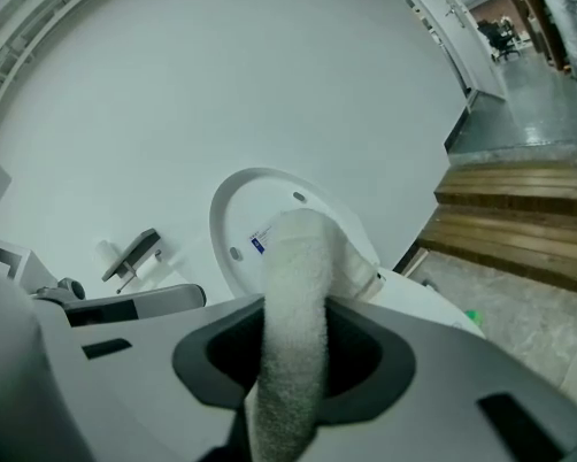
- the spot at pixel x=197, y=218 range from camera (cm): 61.7
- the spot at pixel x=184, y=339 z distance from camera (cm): 5.5
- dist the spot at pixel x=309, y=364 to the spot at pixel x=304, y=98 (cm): 83.7
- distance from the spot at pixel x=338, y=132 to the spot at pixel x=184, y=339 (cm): 84.0
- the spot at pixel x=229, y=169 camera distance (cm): 61.1
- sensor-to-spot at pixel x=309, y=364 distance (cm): 7.7
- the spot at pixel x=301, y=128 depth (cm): 64.6
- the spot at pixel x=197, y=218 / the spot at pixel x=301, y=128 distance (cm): 55.5
